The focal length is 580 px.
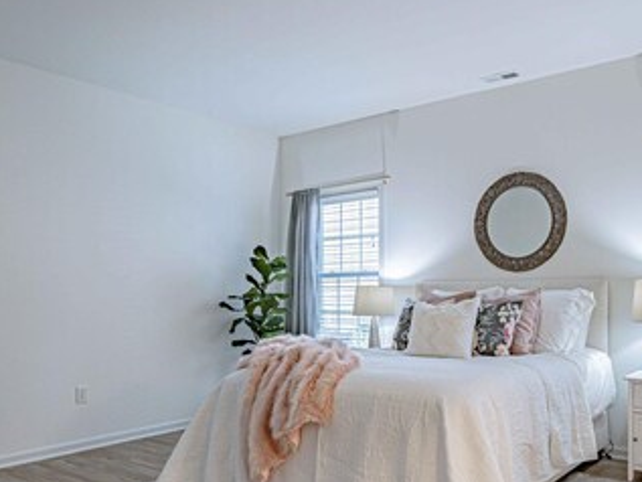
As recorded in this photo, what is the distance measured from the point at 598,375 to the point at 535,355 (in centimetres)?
53

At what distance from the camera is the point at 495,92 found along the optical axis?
4.53m

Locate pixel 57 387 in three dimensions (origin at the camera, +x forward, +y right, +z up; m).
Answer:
(4.52, -1.87, -1.10)

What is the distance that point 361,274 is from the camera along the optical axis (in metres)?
5.44

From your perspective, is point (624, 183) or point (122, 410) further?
point (122, 410)

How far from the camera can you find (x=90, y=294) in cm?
478

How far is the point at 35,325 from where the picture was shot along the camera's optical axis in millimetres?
4486

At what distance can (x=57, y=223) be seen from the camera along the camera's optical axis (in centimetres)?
467

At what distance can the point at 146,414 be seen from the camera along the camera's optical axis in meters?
4.99

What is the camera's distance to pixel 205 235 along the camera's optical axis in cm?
554

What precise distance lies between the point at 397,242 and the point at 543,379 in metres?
2.40

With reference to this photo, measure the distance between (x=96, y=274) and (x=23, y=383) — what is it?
0.93 meters

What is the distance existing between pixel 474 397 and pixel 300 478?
944mm

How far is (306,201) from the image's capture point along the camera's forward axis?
18.9 ft

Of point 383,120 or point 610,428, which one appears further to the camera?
point 383,120

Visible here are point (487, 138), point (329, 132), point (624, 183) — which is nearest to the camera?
point (624, 183)

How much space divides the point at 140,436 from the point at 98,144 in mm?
2320

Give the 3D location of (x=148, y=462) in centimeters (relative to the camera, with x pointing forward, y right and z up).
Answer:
(412, -116, -155)

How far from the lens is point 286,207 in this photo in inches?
242

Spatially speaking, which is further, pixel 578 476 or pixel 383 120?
pixel 383 120

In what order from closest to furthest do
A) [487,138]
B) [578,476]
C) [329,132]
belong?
[578,476] → [487,138] → [329,132]

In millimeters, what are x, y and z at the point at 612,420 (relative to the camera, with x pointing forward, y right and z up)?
(3592, 1984, -1214)

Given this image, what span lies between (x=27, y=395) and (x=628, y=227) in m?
4.34
